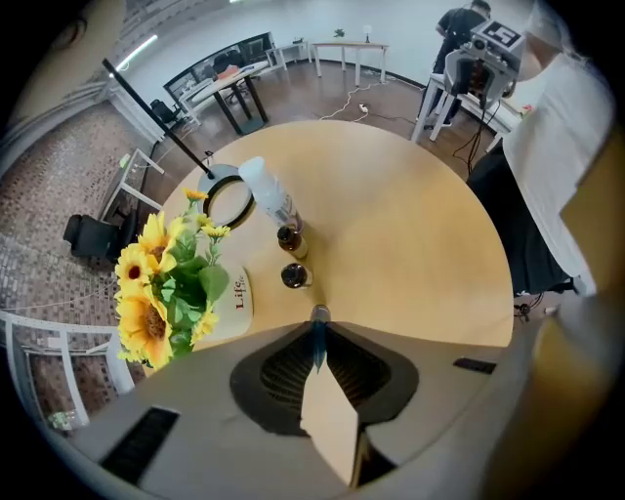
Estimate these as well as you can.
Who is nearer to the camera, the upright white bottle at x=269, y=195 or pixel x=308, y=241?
The upright white bottle at x=269, y=195
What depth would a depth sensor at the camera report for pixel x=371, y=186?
25.8 centimetres
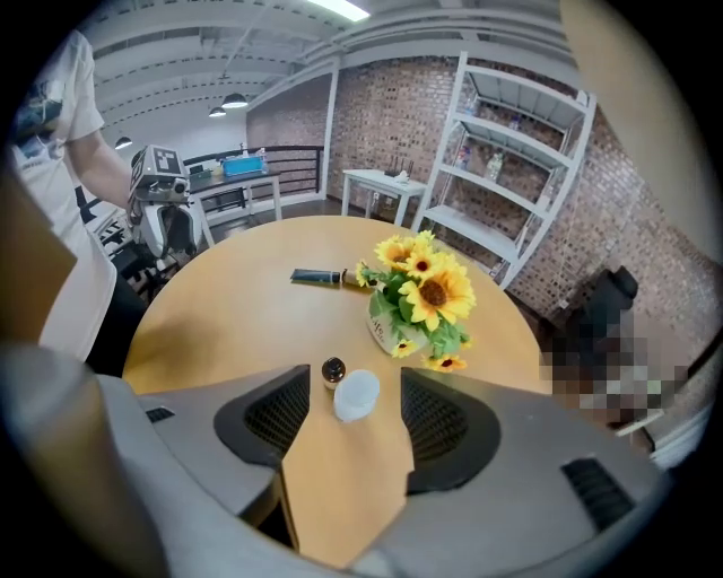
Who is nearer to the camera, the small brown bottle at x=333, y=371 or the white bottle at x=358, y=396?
The white bottle
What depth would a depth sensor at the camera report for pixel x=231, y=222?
211.8 centimetres
